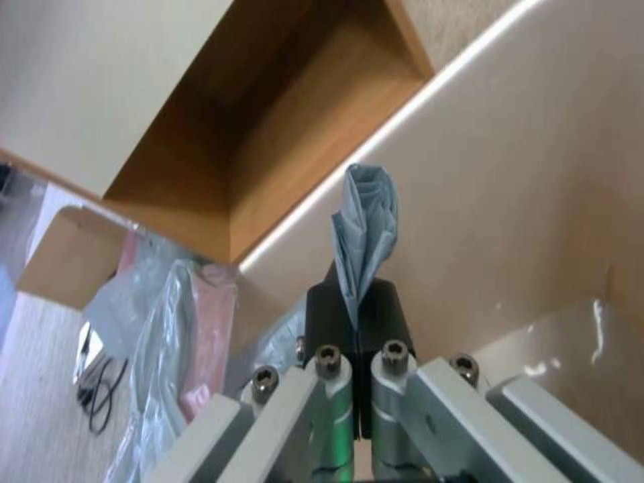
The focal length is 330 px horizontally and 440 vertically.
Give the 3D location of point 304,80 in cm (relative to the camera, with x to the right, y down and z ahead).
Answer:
(-3.1, -21.3, 56.8)

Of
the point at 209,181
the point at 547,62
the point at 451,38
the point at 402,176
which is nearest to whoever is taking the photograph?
the point at 547,62

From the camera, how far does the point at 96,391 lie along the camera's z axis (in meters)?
0.931

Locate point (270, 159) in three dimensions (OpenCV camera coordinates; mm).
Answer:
(-91, -110, 569)

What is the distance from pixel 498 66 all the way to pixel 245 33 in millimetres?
577

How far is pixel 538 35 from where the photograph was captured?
0.553 feet

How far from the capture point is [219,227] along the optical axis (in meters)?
0.586

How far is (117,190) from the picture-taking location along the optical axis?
0.445 metres

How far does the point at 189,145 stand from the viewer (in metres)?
0.611

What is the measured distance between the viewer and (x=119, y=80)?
33.3 cm

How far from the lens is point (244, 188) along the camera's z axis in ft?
1.944

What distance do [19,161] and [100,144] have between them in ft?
0.269

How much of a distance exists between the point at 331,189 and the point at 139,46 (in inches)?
9.49

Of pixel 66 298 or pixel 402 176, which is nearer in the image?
pixel 402 176

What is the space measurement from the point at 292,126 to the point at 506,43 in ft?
1.359

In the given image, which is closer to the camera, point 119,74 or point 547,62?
point 547,62

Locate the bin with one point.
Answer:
(523, 200)

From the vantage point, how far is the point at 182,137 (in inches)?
23.76
